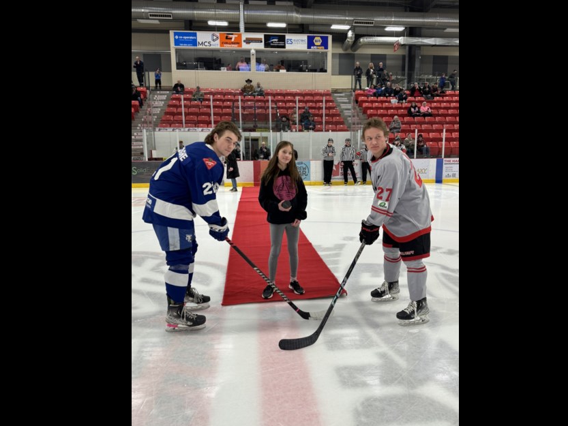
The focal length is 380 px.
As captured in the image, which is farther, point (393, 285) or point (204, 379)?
point (393, 285)

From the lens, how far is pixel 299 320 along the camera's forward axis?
2704 mm

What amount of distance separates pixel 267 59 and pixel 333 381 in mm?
17133

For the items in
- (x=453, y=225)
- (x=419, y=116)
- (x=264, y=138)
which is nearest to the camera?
(x=453, y=225)

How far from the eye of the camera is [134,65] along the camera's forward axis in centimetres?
1645

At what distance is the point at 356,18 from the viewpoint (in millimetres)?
17480

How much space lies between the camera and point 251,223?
18.8 ft

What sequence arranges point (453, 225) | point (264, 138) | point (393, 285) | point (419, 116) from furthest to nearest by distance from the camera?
point (419, 116) → point (264, 138) → point (453, 225) → point (393, 285)

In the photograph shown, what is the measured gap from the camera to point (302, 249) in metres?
4.40

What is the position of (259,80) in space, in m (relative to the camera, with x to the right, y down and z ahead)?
(-1.07, -5.80, 16.92)

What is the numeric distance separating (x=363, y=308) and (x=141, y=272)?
2.13 m

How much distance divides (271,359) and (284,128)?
10.5 metres

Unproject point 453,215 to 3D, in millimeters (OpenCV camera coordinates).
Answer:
(2916, 35, 6531)

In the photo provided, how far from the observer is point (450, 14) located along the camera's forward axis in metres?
17.9

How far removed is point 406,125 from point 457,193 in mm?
5655

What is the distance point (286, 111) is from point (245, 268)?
9418 millimetres

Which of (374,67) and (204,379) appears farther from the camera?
(374,67)

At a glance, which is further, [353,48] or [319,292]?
[353,48]

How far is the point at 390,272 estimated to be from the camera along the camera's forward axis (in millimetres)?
3064

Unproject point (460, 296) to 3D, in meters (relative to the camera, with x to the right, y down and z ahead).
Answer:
(0.45, 0.21, 0.96)

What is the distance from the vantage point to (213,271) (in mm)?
3771

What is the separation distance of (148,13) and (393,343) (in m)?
18.4

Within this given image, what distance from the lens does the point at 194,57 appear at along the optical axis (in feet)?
55.3
